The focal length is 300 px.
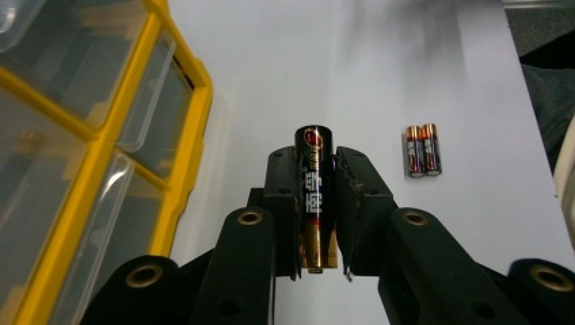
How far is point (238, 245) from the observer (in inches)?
2.44

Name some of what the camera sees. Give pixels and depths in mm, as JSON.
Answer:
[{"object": "battery", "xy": [316, 197], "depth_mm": 95}]

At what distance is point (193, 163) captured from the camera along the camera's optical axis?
29.7 cm

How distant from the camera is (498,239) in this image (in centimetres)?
24.3

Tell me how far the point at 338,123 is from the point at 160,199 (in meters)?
0.19

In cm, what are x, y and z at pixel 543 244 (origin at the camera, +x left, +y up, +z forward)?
(-20.8, -6.6, 23.7)

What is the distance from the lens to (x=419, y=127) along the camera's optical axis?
282 millimetres

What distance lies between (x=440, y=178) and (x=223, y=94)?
250 mm

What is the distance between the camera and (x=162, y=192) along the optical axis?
27.0 cm

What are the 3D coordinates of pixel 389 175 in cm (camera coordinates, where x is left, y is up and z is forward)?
(-9.7, -1.2, 27.8)

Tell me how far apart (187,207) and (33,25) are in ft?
0.61

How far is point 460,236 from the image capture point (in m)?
0.25

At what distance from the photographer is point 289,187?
0.08 meters

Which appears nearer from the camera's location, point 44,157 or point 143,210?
point 44,157

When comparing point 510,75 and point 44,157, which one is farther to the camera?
point 510,75

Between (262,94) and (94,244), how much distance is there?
225mm

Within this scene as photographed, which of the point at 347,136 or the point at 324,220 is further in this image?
the point at 347,136

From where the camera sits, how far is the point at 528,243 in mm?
239
